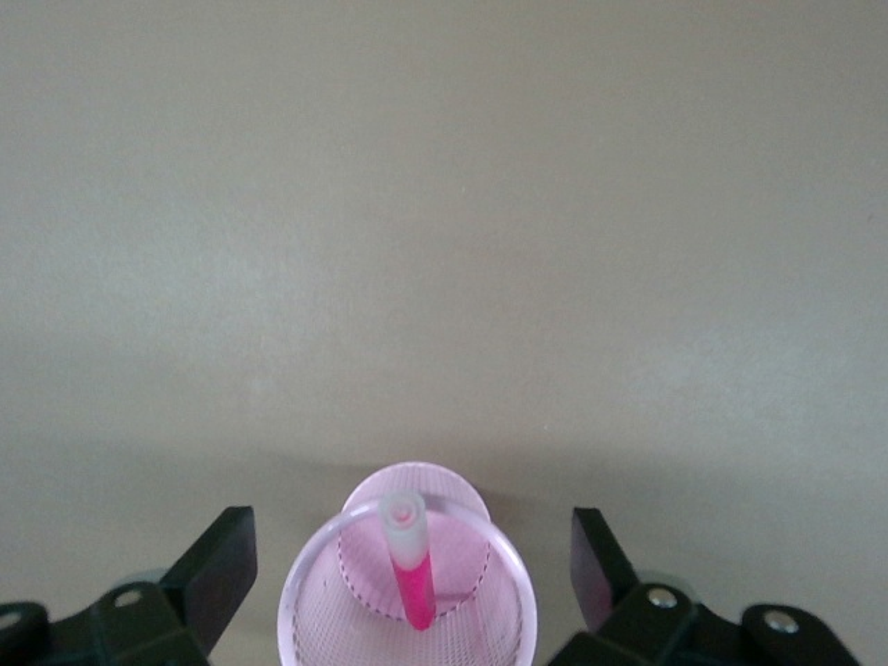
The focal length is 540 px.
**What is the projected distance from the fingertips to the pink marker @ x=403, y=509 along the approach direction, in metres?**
0.011 metres

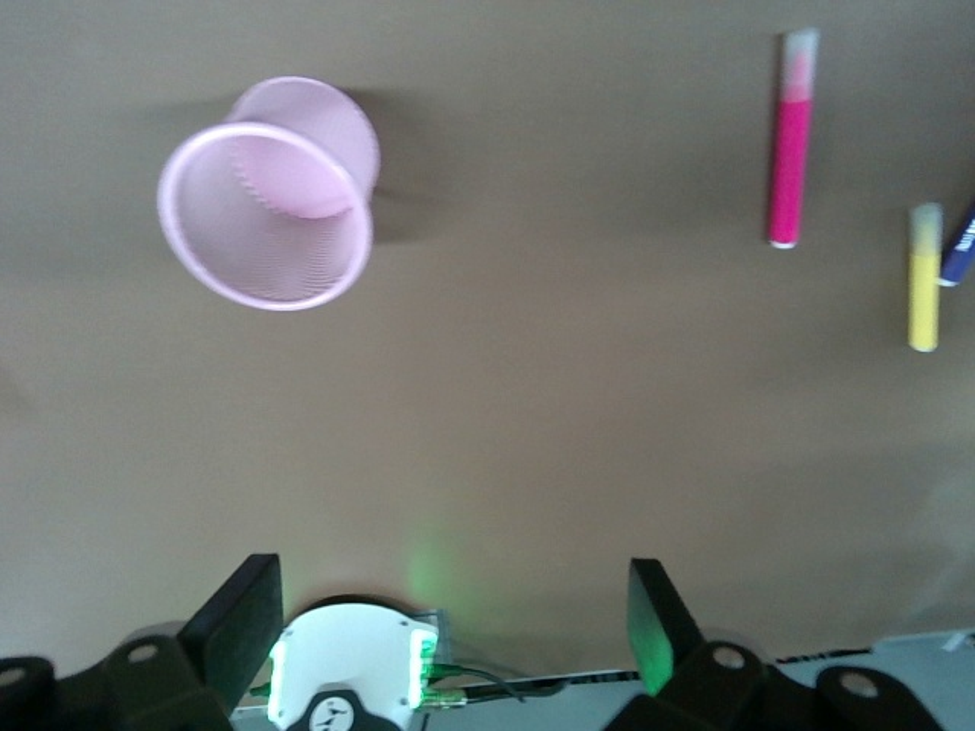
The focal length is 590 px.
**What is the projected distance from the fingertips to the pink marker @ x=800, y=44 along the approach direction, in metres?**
0.178 metres

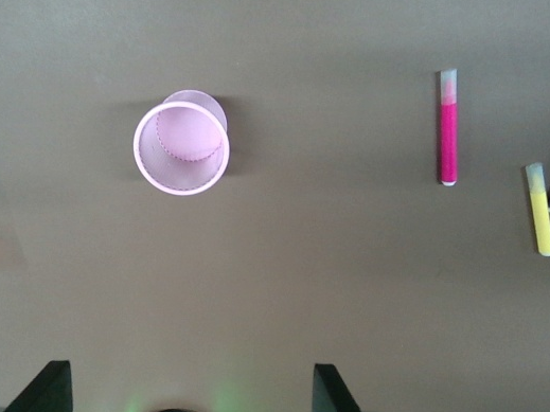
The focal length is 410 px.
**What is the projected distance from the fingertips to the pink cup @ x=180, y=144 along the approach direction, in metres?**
0.328 metres

